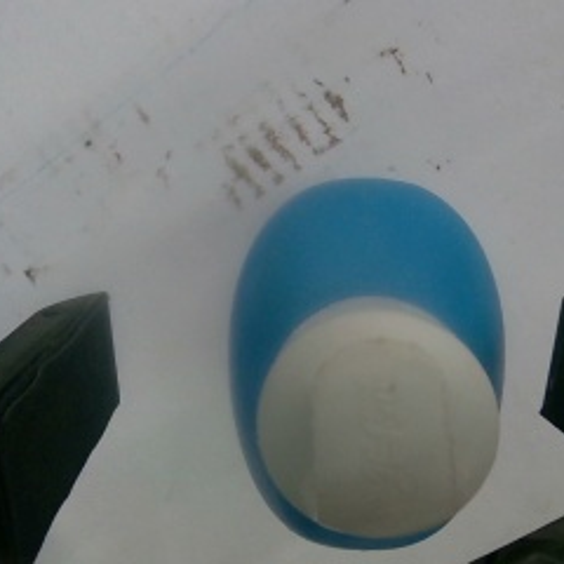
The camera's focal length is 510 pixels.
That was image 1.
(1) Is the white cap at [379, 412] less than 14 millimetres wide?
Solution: No
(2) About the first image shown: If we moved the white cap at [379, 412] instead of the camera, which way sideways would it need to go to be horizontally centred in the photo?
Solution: Left
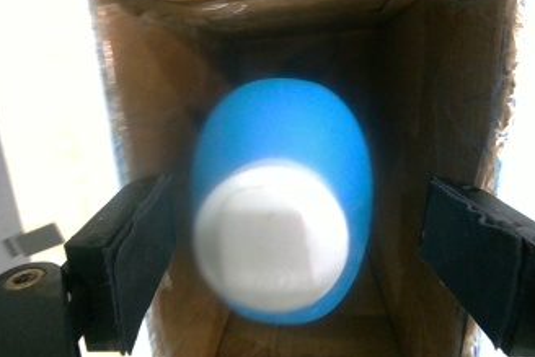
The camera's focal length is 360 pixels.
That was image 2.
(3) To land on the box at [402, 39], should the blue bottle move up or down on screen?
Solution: Up
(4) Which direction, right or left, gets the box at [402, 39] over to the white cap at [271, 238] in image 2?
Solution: Left
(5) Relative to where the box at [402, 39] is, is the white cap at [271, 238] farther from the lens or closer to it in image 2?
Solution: Closer
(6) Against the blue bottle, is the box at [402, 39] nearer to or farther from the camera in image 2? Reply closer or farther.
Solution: Farther
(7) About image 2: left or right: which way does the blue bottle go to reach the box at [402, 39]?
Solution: Right
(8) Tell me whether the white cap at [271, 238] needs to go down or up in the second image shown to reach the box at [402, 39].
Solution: Up
